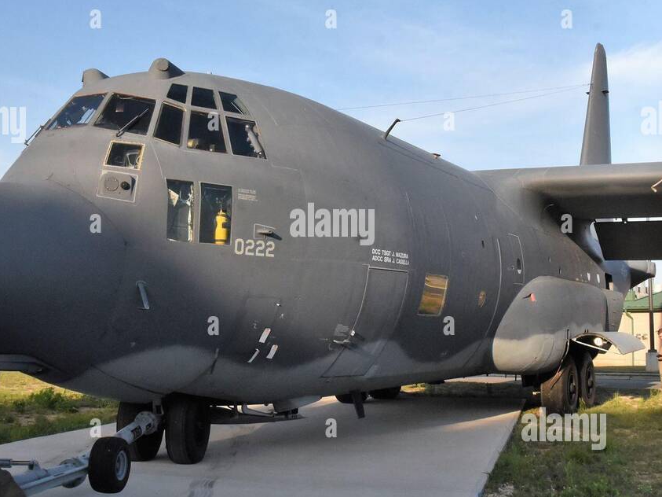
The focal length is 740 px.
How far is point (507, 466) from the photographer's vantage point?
775 cm

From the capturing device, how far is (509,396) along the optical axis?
15303mm

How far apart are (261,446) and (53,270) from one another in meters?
4.61

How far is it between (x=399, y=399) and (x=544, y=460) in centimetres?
677

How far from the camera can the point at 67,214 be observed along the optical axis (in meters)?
5.36

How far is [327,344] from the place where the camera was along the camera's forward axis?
716 centimetres

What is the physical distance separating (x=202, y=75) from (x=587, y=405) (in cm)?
955

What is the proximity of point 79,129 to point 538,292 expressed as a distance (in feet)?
24.1

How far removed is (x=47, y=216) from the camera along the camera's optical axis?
17.1 ft

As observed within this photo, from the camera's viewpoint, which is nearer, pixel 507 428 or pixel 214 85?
pixel 214 85

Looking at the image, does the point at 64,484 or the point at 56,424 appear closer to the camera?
the point at 64,484

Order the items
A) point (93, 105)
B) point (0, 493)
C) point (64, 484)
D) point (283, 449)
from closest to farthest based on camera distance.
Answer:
point (0, 493) < point (64, 484) < point (93, 105) < point (283, 449)

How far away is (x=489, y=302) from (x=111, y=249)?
19.3 feet

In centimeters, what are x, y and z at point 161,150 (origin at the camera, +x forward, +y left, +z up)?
(618, 142, 82)

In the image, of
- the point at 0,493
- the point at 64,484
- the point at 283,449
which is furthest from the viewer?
the point at 283,449

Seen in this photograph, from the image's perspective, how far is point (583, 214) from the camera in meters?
13.4

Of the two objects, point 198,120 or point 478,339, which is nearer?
point 198,120

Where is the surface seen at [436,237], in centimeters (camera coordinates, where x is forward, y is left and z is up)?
(855, -122, 13)

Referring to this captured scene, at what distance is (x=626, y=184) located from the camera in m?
11.5

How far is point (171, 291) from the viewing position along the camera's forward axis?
5.86 metres

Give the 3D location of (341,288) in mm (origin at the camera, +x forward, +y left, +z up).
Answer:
(7111, -99, -392)

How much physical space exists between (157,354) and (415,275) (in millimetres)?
3168

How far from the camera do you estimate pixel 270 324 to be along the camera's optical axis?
6.58 meters
